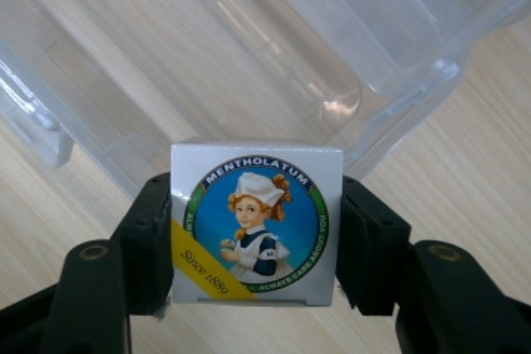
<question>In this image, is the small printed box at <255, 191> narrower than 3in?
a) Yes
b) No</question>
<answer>a)</answer>
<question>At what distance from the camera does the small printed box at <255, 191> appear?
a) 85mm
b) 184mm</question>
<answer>a)</answer>
